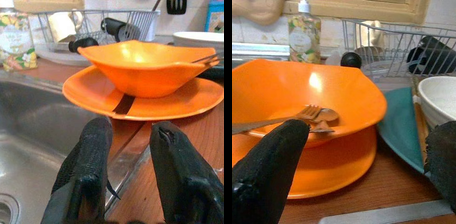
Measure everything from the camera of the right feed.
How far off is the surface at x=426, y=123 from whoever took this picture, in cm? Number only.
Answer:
21.4
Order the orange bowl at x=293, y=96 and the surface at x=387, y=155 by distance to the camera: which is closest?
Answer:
surface at x=387, y=155
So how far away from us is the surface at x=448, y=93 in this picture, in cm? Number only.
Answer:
25.8
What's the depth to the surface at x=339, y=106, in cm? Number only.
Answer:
26.6
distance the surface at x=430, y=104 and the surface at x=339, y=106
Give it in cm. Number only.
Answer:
12.4
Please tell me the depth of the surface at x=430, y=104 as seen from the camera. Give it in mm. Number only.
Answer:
184
